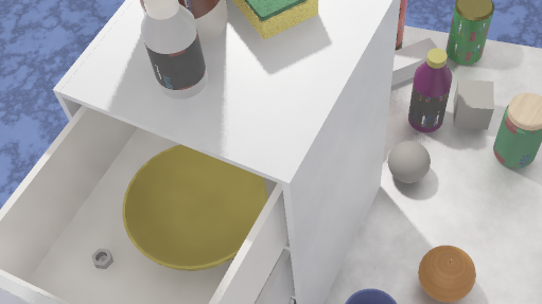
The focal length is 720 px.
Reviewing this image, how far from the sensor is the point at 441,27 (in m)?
2.33

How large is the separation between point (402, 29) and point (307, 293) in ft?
1.79

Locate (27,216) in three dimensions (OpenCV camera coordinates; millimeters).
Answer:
(-250, 67, 753)

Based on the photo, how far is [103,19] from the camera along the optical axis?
2455mm

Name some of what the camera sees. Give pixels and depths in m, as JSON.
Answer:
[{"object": "block", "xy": [473, 104], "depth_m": 1.180}, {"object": "bottle", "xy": [173, 43], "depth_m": 0.669}]

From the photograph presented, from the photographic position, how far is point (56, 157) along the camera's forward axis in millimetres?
764

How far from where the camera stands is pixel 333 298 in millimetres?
1077

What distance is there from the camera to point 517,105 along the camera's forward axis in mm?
1095

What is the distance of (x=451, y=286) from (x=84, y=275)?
1.659ft

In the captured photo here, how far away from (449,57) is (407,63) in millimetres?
98

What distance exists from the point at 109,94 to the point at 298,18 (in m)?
0.21

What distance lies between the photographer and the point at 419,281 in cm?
108.1

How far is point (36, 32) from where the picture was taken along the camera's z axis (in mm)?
2444

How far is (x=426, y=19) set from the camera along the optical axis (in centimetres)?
235.5

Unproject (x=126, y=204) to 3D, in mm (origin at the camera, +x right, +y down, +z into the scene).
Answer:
(-155, 57, 783)
